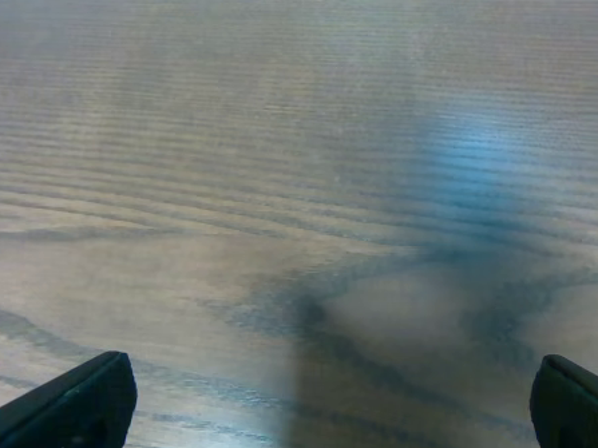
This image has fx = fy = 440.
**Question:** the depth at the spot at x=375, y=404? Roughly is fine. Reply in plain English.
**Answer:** The spot at x=375, y=404 lies at roughly 18 centimeters from the camera.

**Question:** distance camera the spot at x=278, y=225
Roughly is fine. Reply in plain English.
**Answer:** The z-distance from the camera to the spot at x=278, y=225 is 22 centimeters.

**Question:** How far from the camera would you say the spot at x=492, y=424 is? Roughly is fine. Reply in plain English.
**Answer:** The camera sees the spot at x=492, y=424 at a depth of 17 centimeters.

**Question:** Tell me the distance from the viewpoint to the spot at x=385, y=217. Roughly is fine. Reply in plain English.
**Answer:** The spot at x=385, y=217 lies at roughly 21 centimeters from the camera.

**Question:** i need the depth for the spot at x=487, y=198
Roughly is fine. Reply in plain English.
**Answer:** The estimated depth of the spot at x=487, y=198 from the camera is 21 centimeters.

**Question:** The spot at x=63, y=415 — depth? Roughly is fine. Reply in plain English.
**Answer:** The spot at x=63, y=415 has a depth from the camera of 7 centimeters.

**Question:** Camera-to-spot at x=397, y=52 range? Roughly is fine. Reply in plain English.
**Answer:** The range from the camera to the spot at x=397, y=52 is 26 centimeters.

